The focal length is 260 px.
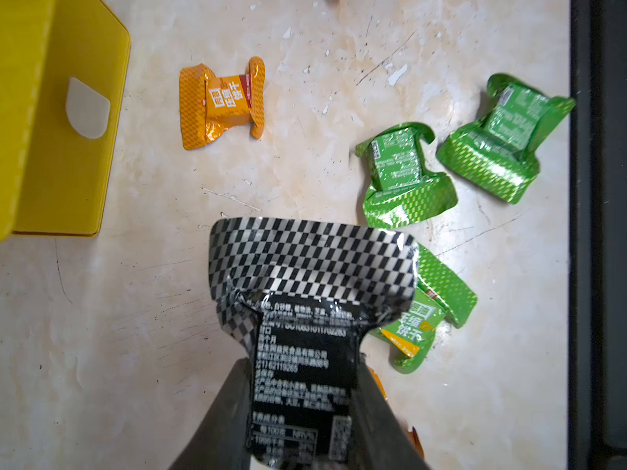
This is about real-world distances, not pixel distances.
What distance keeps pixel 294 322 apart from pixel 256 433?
1.35 inches

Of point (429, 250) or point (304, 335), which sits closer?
point (304, 335)

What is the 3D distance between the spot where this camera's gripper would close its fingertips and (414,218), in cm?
15.3

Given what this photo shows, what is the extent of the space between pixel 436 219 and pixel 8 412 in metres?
0.408

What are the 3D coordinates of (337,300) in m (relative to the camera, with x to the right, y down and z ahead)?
(0.007, 0.019, 0.085)

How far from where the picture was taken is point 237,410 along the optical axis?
71 millimetres

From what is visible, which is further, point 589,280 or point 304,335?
point 589,280

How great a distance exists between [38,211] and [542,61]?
40.5cm

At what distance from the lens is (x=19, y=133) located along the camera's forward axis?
76 millimetres

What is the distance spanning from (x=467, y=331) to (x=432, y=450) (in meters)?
0.088

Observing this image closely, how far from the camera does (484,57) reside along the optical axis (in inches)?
8.91

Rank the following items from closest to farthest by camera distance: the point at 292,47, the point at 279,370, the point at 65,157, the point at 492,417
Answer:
1. the point at 279,370
2. the point at 65,157
3. the point at 492,417
4. the point at 292,47

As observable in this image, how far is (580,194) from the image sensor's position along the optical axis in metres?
0.217

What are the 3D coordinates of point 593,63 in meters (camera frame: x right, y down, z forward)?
(0.222, -0.128, 0.220)

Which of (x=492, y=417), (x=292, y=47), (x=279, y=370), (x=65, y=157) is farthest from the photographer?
(x=292, y=47)

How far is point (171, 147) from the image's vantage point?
0.763 ft

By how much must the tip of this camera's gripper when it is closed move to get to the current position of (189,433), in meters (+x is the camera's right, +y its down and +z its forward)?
(-0.097, 0.108, 0.121)

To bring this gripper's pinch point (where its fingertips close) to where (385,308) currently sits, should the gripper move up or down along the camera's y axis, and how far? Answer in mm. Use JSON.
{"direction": "up", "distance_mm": 26}

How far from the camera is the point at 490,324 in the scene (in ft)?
0.705

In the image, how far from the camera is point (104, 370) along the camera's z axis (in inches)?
8.80

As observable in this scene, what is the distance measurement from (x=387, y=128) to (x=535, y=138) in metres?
0.105

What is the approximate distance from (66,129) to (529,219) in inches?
14.23

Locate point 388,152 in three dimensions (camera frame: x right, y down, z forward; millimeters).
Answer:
(58, -61, 207)

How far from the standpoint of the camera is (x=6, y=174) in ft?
0.243

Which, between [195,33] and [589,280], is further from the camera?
[195,33]

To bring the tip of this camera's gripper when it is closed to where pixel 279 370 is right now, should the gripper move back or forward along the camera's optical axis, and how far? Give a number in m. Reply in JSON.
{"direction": "back", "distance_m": 0.017}

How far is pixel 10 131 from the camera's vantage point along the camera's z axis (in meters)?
0.074
